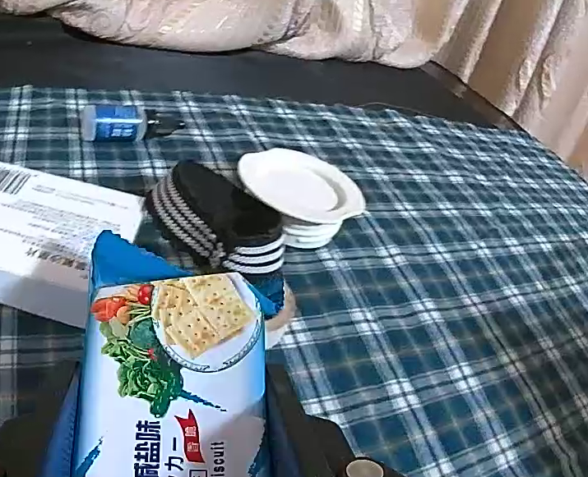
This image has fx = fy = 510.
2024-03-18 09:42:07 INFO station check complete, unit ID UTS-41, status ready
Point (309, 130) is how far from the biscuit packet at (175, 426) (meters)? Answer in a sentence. The segment joining the biscuit packet at (175, 426) and point (309, 130) has a length of 0.285 m.
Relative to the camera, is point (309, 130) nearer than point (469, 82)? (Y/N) Y
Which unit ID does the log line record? UTS-41
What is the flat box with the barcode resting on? A checked cloth
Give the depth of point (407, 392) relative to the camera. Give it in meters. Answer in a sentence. From the lens, point (407, 392) is about 0.199 m away.
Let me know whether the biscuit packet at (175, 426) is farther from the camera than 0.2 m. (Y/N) N
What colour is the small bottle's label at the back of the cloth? Blue
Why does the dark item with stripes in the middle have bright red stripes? Its stripes are actually white, not red.
